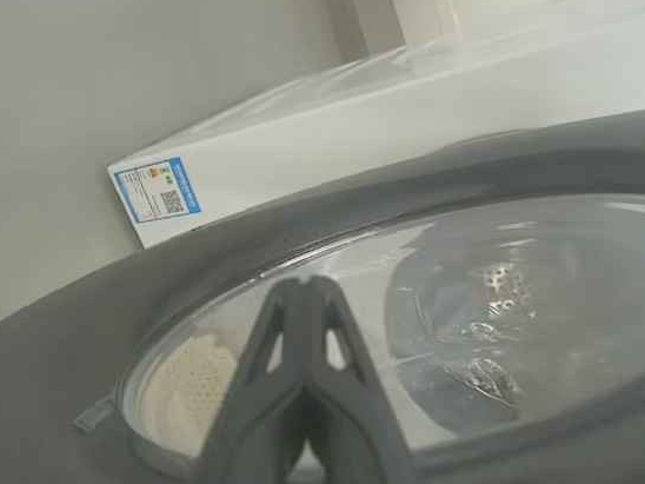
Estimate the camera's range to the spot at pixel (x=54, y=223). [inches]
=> Depth: 24.7 in.
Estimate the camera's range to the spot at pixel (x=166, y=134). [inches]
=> Depth: 30.8 in.
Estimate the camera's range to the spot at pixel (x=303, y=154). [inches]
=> Depth: 21.4 in.
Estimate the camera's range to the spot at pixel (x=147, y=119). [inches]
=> Depth: 29.7 in.
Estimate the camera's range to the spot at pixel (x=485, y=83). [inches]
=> Depth: 17.0 in.
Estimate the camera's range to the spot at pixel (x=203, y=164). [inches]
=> Depth: 24.0 in.
